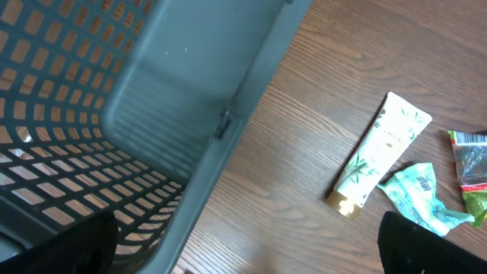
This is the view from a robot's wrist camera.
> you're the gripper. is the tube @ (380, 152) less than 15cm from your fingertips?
No
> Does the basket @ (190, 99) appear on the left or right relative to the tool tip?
Left
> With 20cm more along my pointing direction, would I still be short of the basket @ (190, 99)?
Yes
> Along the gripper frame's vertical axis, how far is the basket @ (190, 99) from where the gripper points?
Down 6.3cm
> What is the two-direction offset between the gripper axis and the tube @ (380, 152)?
Right 21.2cm and down 11.7cm
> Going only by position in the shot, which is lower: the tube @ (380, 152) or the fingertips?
The fingertips
